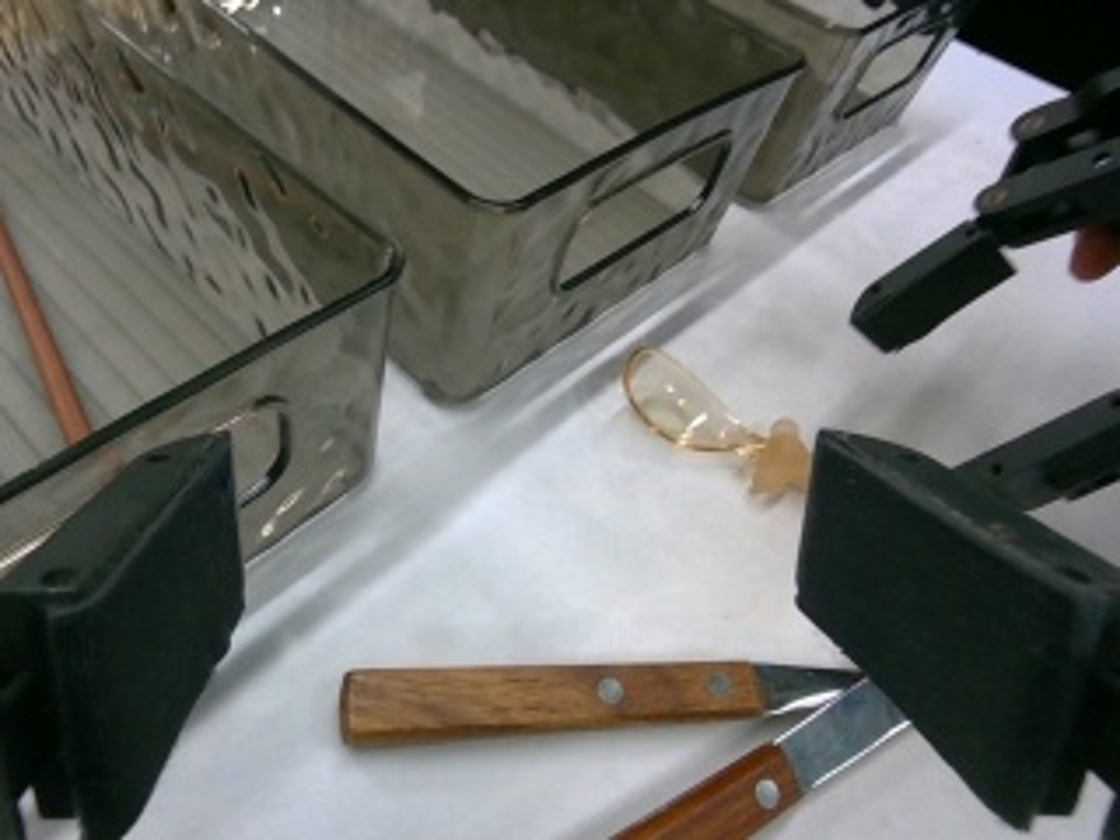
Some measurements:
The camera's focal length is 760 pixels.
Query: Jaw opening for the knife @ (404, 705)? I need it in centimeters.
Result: 1.3 centimetres
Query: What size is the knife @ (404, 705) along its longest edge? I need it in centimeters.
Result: 12.2 centimetres
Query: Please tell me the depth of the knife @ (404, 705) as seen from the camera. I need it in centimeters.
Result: 16.9 centimetres
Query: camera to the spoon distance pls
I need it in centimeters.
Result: 24.8 centimetres
